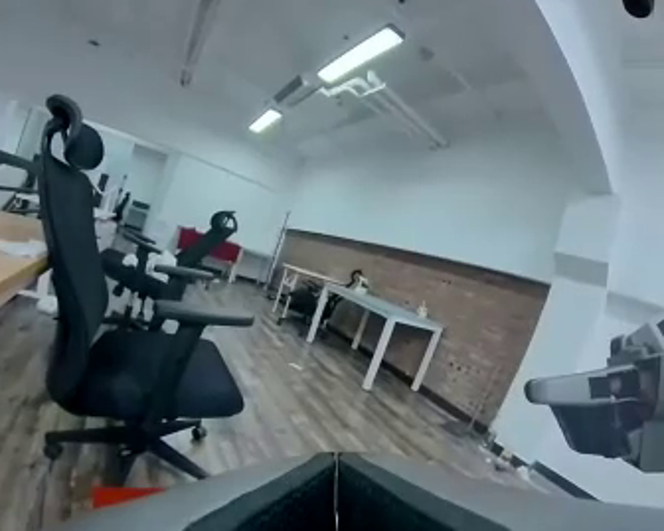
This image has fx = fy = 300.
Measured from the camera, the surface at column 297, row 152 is 6.2 m away.
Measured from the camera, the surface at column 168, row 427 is 1.0 m away.
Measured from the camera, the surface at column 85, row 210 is 0.8 m away.
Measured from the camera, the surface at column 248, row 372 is 2.1 m away.
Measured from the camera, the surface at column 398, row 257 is 3.6 m away.
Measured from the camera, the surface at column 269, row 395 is 1.8 m away.
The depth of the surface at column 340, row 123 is 4.5 m.
